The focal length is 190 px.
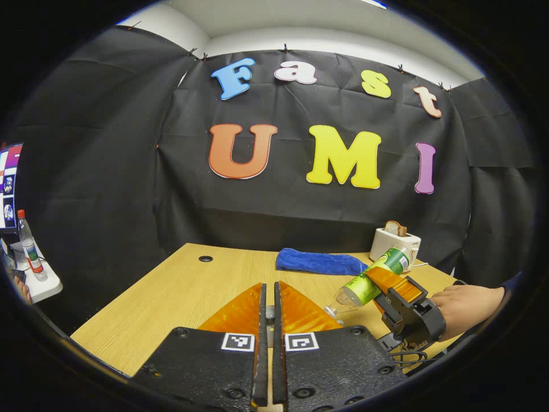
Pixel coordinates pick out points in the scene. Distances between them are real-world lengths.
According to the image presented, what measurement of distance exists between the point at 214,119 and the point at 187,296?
84.4cm

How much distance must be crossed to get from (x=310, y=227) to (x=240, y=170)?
39.8 cm

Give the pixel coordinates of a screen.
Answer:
(3, 186)

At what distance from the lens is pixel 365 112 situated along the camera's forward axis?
0.704 m

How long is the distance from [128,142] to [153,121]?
192mm

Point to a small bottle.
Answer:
(30,252)

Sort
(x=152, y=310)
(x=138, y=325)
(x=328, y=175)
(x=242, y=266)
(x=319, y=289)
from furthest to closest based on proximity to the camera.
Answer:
(x=328, y=175) > (x=242, y=266) > (x=319, y=289) > (x=152, y=310) > (x=138, y=325)

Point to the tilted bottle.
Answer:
[369,281]

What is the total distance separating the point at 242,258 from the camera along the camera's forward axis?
0.655 metres

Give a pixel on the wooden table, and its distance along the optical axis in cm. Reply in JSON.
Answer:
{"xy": [177, 292], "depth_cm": 36.9}

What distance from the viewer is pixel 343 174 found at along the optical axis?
0.725m

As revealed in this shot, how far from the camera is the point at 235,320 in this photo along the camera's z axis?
83mm

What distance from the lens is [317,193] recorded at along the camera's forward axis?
73.4 cm

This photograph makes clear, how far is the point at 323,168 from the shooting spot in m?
0.733

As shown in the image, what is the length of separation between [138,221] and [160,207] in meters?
0.138

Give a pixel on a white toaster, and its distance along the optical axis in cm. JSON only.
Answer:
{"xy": [392, 240], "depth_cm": 57.0}

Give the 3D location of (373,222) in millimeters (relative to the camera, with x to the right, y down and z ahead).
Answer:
(436, 78, 717)

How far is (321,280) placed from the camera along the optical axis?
52.2 centimetres

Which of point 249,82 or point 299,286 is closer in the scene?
point 299,286

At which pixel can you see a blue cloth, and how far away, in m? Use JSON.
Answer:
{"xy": [318, 263], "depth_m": 0.598}

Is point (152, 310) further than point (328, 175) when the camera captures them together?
No

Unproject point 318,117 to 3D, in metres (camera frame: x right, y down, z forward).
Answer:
(0.205, -0.462, 0.730)

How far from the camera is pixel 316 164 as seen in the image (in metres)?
0.736
